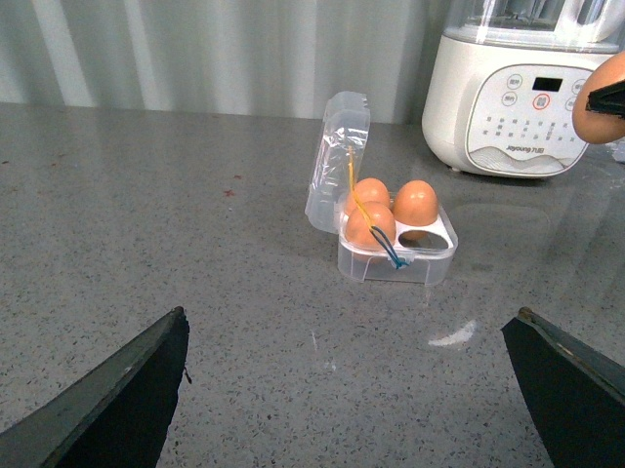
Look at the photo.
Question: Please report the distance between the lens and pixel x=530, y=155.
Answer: 49.0 centimetres

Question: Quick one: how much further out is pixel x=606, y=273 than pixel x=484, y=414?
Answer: 13.2 centimetres

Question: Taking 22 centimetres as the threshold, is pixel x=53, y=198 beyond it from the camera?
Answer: yes

